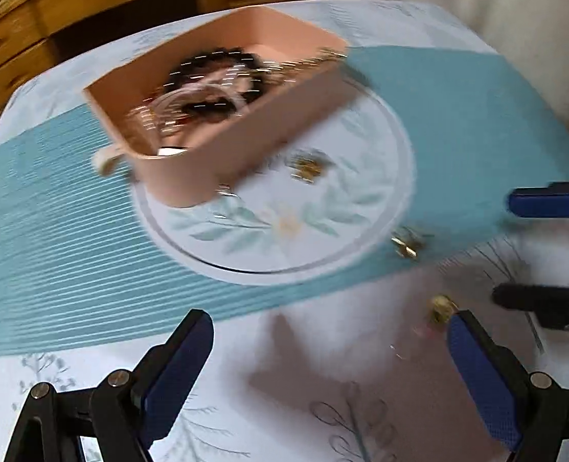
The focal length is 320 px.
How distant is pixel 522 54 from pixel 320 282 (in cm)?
38.8

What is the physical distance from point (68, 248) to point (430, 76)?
1.129 ft

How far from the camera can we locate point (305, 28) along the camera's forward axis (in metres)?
0.224

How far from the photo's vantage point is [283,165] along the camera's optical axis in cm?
20.7

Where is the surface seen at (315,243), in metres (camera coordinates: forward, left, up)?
(0.181, -0.018, -0.007)

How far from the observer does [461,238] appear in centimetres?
18.0

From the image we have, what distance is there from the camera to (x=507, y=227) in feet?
0.597

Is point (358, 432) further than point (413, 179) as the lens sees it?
No

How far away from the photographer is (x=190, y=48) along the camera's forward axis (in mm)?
232

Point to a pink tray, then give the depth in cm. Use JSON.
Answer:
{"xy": [247, 138], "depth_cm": 18.4}

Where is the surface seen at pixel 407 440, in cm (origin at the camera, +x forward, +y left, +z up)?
(12.8, -6.0, -11.0)

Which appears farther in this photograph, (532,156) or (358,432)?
(532,156)

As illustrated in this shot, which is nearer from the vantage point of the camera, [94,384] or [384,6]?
[94,384]

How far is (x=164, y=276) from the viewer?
0.174m

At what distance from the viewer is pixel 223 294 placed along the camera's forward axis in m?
0.169

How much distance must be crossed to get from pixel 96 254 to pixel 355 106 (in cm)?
22.0

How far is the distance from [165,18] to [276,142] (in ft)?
2.739

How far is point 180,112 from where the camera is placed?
20.8 centimetres

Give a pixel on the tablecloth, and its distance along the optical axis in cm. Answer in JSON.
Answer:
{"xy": [456, 97], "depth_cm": 24.5}
